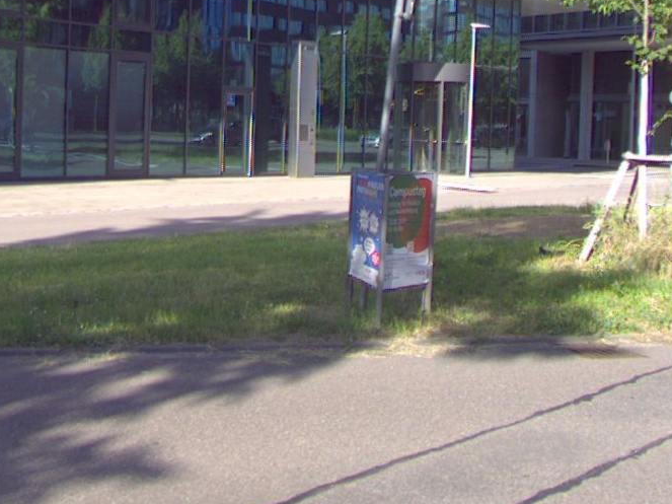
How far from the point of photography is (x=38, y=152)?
130 ft

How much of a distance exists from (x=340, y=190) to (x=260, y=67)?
21.2 ft

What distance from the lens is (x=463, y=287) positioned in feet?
31.9

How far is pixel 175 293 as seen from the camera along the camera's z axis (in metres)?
9.08

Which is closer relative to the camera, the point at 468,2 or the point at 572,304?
the point at 572,304

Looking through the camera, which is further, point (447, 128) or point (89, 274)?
point (447, 128)

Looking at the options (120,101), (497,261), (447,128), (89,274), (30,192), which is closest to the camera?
(89,274)

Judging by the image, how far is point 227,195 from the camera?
2153cm

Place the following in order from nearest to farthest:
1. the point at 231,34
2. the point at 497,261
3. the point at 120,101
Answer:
the point at 497,261
the point at 120,101
the point at 231,34

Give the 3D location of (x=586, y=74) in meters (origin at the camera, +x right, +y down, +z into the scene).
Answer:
(15.38, -10.97, 67.88)

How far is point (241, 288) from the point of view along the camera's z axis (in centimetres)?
958

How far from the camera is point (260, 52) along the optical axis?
29316 millimetres

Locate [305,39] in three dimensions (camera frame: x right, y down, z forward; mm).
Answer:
(-850, -5724, 28313)

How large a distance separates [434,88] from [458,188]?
8.56m

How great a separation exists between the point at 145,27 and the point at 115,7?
3.59ft

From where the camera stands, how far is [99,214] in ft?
55.2

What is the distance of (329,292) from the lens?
31.5ft

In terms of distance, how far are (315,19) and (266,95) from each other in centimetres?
271

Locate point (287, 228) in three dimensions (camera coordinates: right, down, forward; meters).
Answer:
(-0.80, -0.35, 16.48)

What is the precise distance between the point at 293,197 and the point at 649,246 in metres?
11.8

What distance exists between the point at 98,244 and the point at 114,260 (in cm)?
158

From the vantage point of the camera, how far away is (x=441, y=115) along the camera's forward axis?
34.6 meters

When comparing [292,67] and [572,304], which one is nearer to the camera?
[572,304]
